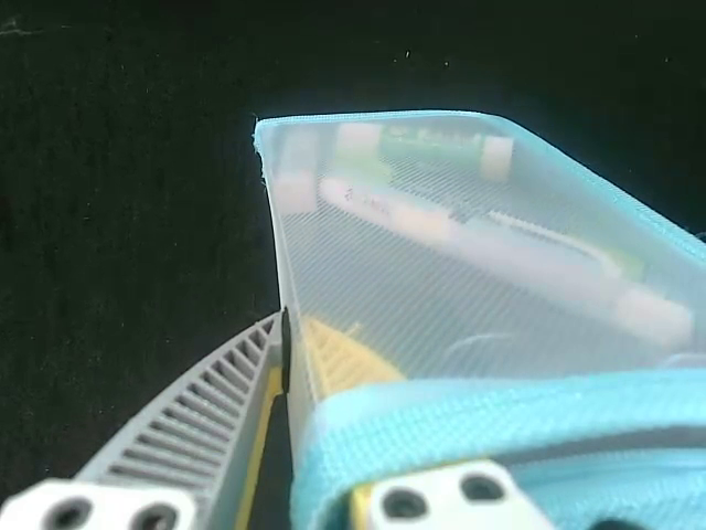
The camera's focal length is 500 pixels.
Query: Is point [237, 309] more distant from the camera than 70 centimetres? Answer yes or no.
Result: no
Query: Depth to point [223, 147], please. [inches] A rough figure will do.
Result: 13
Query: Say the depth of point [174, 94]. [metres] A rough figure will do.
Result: 0.33
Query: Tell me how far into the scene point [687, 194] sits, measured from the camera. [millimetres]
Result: 304
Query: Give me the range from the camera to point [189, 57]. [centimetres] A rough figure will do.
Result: 34
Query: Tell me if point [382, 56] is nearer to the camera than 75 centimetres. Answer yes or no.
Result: yes
